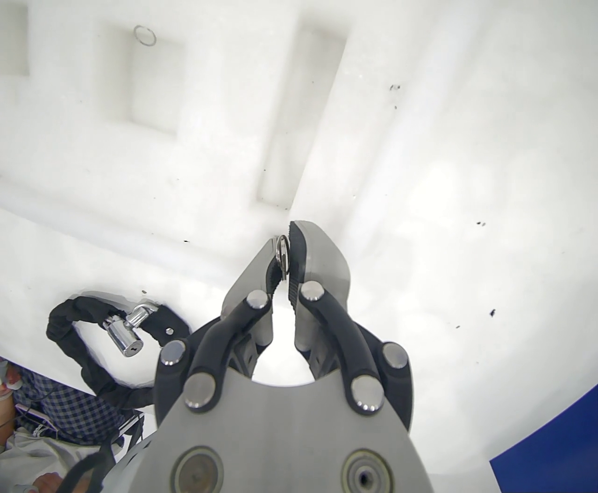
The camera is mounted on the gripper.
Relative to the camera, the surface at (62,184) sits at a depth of 14.4 cm.
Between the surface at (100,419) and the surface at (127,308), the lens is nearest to the surface at (127,308).
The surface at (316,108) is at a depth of 11.6 cm.
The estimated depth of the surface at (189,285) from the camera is 21.5 cm.
